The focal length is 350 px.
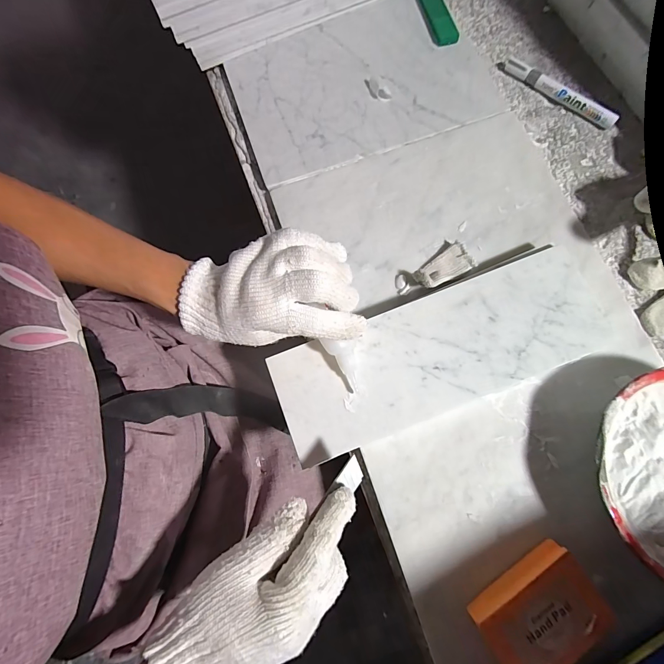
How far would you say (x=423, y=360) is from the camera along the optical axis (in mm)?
311

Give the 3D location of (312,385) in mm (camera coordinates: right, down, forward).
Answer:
(-18, 48, 309)

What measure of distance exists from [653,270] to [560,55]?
307mm

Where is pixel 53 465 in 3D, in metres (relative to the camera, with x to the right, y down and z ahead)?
(-0.143, 0.069, 0.177)

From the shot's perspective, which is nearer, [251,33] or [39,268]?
[39,268]

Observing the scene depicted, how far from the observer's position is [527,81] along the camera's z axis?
1.381 ft

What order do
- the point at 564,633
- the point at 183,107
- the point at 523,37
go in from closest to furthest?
the point at 564,633 → the point at 523,37 → the point at 183,107

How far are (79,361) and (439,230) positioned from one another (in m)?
0.339

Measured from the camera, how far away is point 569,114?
1.357ft

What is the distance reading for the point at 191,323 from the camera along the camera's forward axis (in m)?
0.286

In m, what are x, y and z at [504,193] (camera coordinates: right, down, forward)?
(0.190, -0.152, 0.380)

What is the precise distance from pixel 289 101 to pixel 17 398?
1.354 ft

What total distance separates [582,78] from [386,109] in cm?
25.1

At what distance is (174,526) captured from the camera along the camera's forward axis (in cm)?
29.7

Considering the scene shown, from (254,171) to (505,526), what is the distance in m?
0.453

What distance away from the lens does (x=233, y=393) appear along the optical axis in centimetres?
40.2

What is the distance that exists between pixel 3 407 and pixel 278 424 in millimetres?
269

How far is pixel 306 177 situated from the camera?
394 millimetres

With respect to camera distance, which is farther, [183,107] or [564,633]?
[183,107]

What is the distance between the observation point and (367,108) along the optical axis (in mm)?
414

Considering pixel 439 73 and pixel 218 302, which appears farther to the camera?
pixel 439 73

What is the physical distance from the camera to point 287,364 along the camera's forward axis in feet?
1.034

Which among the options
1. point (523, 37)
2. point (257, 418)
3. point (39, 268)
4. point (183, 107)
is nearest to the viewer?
point (39, 268)
